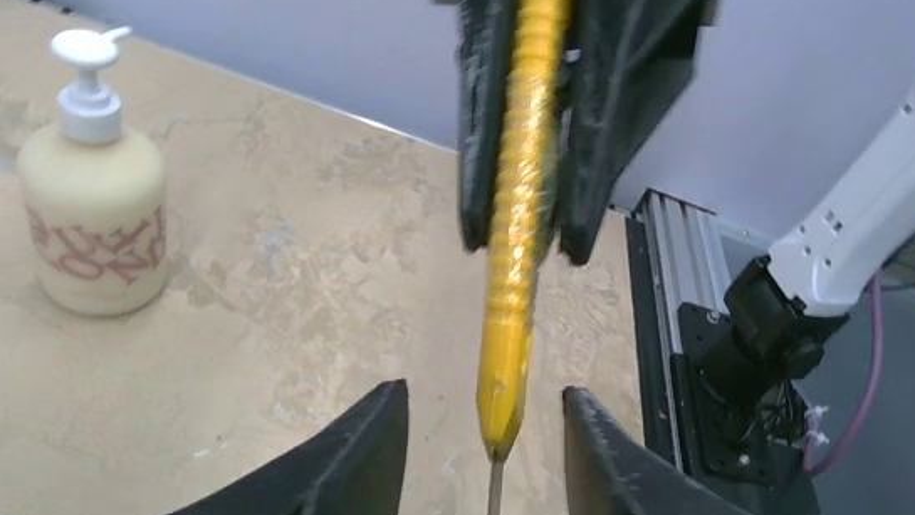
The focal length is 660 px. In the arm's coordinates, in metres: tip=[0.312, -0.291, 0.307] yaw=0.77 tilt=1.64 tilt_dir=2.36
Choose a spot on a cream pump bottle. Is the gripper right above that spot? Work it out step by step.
Cream pump bottle: at (93, 175)
Going straight down, the gripper lands at: (483, 398)
Gap right in the picture ~ -0.196 m
Gap up in the picture ~ 0.228 m
Picture right, in the arm's axes = (cos(yaw), sin(yaw)) = (cos(0.77), sin(0.77)) = (0.718, 0.696)
Picture up, in the arm's axes = (-sin(yaw), cos(yaw)) = (-0.696, 0.718)
Move = gap right * picture right + gap up * picture up = -0.196 * (0.718, 0.696) + 0.228 * (-0.696, 0.718) = (-0.299, 0.027) m
New position = tip + move = (0.312, -0.291) + (-0.299, 0.027) = (0.013, -0.264) m
Length of the move = sqrt((-0.299)**2 + 0.027**2) = 0.300 m
Lined up (within 0.02 m)? 0.300 >= 0.02, so no
